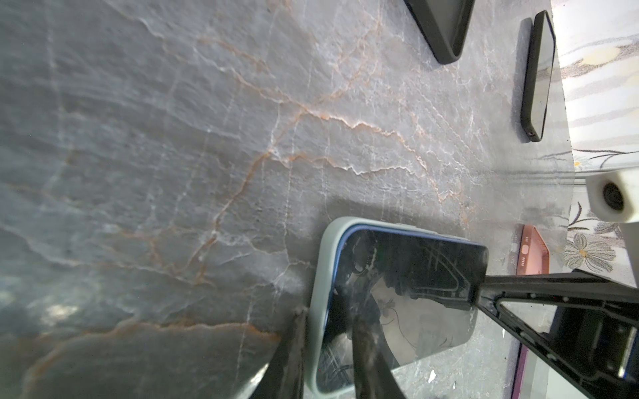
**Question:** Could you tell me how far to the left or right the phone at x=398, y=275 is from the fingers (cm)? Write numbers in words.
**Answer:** Right by four centimetres.

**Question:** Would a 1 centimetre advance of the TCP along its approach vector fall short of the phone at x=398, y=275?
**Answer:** Yes.

